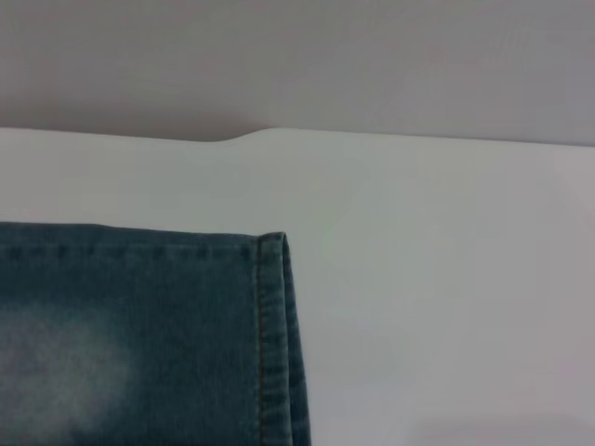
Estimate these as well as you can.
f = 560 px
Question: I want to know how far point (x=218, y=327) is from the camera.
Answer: 0.333 m.

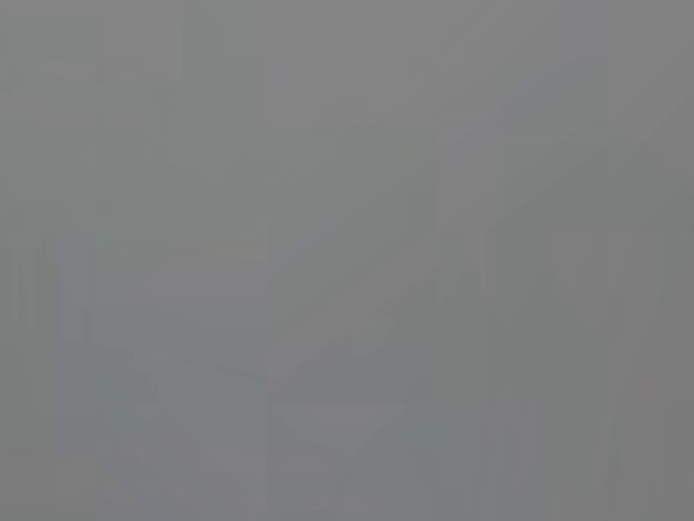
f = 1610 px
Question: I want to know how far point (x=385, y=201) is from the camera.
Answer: 0.389 m.

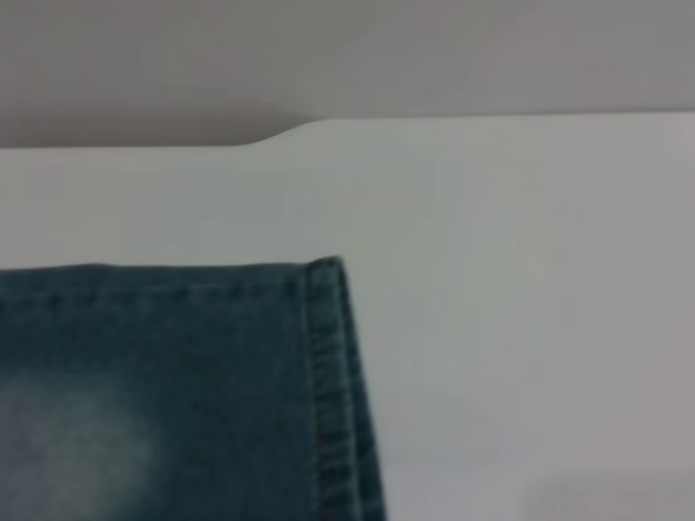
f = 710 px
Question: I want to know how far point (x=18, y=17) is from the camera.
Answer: 0.386 m.

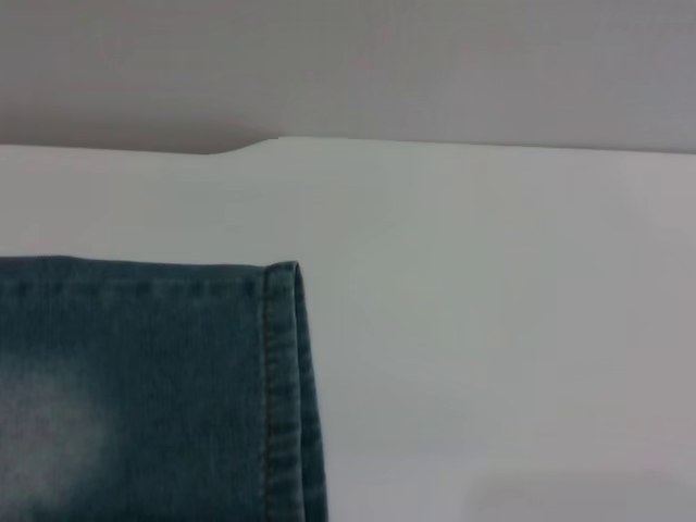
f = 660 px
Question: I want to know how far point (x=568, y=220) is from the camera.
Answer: 0.406 m.

